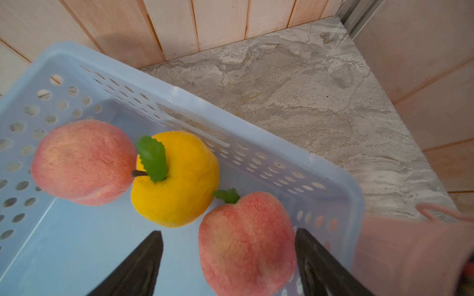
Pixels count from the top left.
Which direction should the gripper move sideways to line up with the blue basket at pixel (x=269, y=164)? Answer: right
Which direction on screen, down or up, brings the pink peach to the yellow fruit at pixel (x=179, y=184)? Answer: up
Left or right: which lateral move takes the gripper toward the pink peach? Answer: right
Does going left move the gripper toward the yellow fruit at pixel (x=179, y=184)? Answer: yep
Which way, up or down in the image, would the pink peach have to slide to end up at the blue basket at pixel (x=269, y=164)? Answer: up
